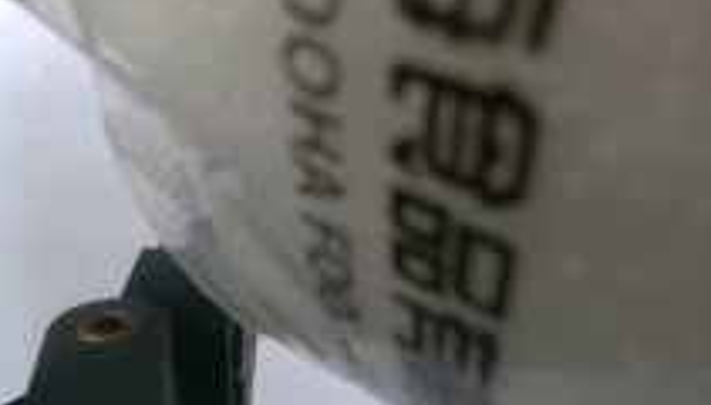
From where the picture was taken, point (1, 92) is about 225 millimetres away.
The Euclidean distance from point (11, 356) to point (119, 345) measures 114 millimetres.
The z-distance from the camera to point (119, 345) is 80 millimetres.
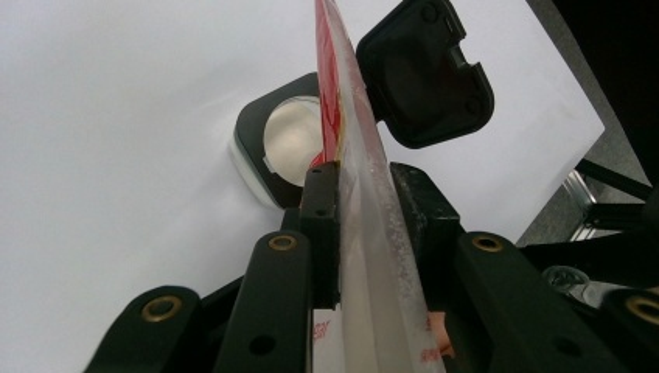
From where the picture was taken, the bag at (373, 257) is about 73 millimetres away.
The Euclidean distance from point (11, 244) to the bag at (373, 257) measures 264 millimetres.
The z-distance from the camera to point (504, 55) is 364 millimetres.
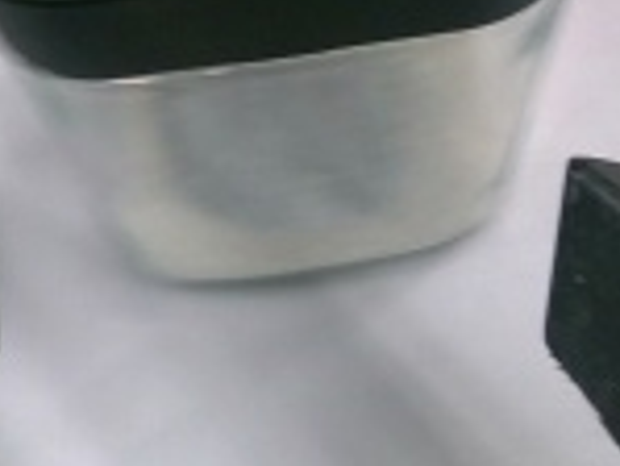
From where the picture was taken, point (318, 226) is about 143 millimetres away.
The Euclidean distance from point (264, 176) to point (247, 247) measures 21 millimetres.
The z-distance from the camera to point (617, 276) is 93 millimetres.
